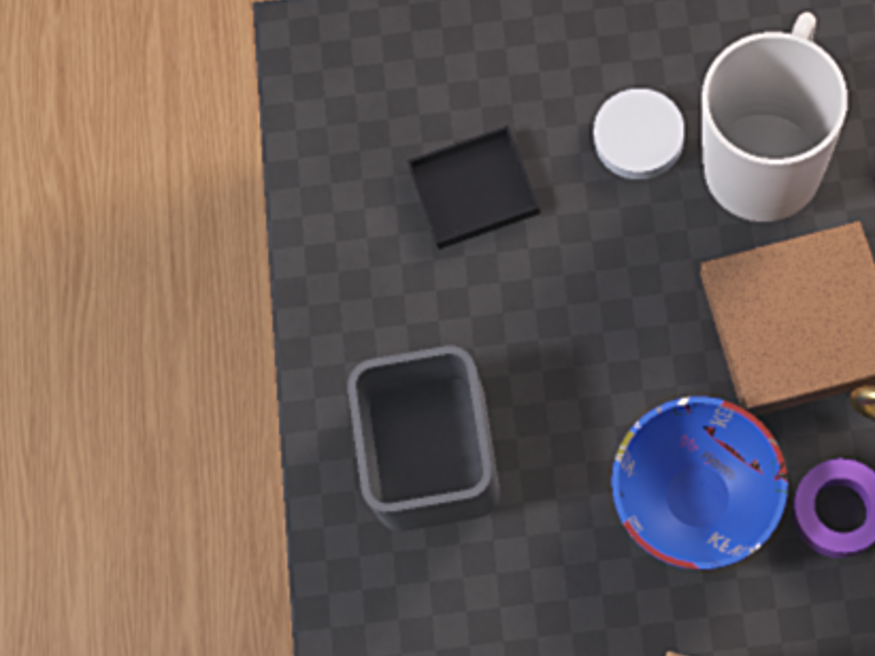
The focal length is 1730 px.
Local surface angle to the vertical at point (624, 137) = 90°
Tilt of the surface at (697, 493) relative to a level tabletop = 0°
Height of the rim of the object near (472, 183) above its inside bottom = 0.01 m
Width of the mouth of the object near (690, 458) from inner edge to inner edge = 0.09 m
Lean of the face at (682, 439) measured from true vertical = 46°
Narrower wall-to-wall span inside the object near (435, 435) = 0.06 m
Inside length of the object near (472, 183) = 0.06 m
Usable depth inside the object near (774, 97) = 0.10 m
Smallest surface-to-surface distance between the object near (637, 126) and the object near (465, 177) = 0.05 m
